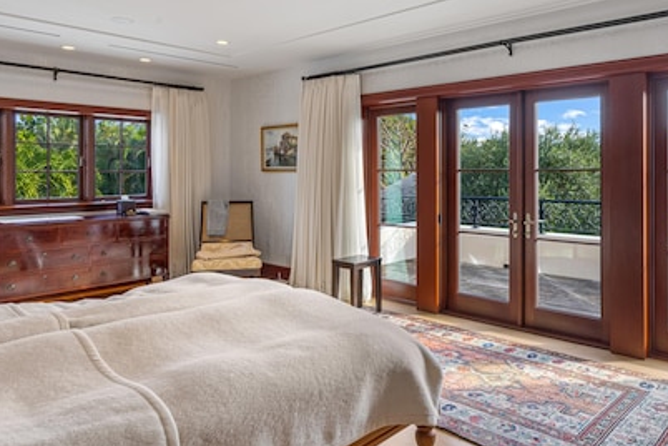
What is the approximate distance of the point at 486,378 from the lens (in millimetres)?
3411

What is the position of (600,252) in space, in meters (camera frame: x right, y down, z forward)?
(2.04, 0.22, 3.85)

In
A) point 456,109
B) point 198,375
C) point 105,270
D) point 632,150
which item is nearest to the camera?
point 198,375

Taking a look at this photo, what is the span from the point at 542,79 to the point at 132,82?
4.51 meters

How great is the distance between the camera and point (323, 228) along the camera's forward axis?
5568mm

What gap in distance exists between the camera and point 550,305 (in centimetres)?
422

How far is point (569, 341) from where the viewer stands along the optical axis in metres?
4.04

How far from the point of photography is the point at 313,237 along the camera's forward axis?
5.66 meters

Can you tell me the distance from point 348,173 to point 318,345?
3.27 m

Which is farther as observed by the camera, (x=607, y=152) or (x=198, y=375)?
(x=607, y=152)

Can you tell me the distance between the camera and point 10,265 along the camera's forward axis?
5127mm

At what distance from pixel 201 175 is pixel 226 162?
1.60 ft

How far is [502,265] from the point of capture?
4.50m

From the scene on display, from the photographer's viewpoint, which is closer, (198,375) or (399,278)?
(198,375)

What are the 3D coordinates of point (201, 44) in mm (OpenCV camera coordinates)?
(-1261, -1737, 5142)

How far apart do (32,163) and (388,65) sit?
381 centimetres

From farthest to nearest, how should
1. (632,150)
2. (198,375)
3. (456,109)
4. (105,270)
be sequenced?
(105,270)
(456,109)
(632,150)
(198,375)

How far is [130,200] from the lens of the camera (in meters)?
6.09

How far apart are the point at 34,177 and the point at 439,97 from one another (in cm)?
425

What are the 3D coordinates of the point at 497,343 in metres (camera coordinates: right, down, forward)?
(1.27, 0.92, 4.02)

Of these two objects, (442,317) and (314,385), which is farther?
(442,317)

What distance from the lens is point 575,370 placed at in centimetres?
345

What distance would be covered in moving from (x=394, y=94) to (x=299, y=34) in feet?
3.43
